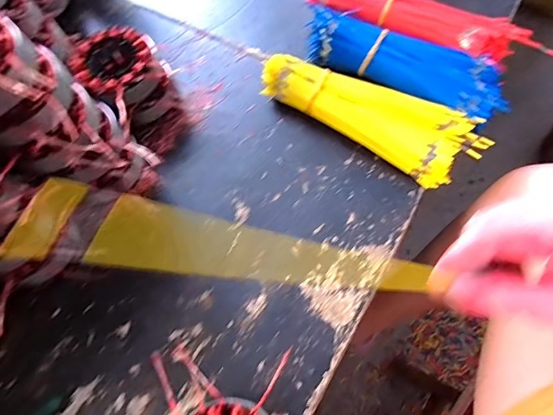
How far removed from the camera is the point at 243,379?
373 millimetres

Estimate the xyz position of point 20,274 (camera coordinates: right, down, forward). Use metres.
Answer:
(-0.240, 0.064, 0.417)

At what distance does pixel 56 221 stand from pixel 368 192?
0.32 metres

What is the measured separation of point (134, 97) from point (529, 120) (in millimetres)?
981

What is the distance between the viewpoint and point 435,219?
1035 millimetres

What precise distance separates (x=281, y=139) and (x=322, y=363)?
0.25m

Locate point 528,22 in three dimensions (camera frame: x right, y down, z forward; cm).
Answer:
(83.4, -60.9, 123.9)

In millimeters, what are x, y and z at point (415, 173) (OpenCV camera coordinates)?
(155, -38, 432)

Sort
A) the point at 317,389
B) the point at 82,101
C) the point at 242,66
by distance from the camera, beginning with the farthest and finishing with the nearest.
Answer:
the point at 242,66
the point at 82,101
the point at 317,389

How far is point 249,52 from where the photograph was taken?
0.54m

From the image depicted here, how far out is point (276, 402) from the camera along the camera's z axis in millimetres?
363

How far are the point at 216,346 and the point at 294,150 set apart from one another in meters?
0.23

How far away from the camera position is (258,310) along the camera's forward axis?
15.79 inches

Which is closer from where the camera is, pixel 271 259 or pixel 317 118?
pixel 271 259

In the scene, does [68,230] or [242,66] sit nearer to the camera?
[68,230]

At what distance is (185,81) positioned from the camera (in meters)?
0.52

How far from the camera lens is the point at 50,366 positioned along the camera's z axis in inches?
16.10

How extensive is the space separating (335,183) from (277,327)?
0.17m

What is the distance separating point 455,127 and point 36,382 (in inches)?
19.30

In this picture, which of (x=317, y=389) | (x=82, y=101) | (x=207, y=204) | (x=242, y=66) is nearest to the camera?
(x=317, y=389)

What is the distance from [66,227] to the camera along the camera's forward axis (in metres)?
0.44

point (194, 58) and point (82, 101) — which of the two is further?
point (194, 58)

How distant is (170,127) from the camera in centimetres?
50.8
